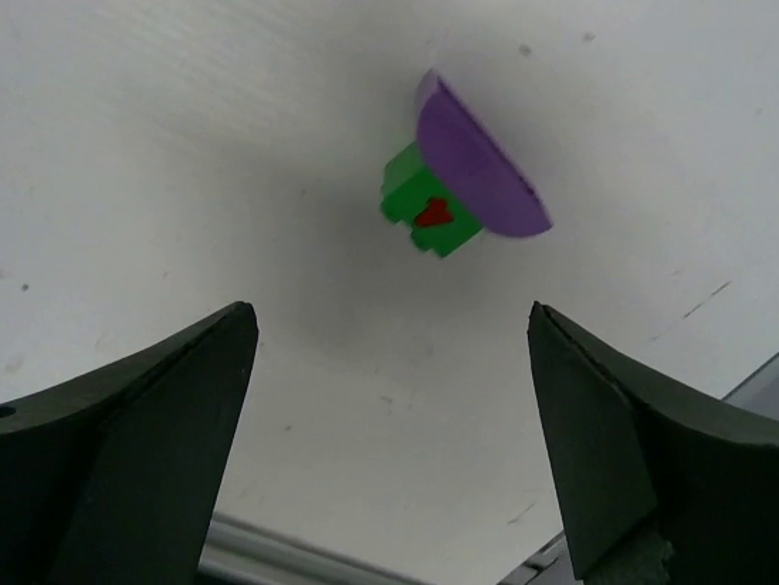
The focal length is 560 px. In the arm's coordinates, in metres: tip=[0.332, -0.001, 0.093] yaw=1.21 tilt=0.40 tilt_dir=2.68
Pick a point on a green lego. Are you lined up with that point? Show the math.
Green lego: pixel (419, 200)
Spot straight below the gripper: (390, 229)
Offset right in the image: about 0.009 m
Offset up in the image: about 0.012 m
Image right, in the arm's axes = (cos(yaw), sin(yaw)) = (cos(1.21), sin(1.21)) = (0.353, 0.936)
Image up, in the arm's axes = (-sin(yaw), cos(yaw)) = (-0.936, 0.353)
Move = offset right * image right + offset up * image up = 0.009 * (0.353, 0.936) + 0.012 * (-0.936, 0.353) = (-0.008, 0.013) m
New position = tip + move = (0.332, -0.001) + (-0.008, 0.013) = (0.324, 0.012) m
Length of the move = sqrt((-0.008)^2 + 0.013^2) = 0.015 m
Lined up (within 0.02 m)? 0.015 < 0.02, so yes
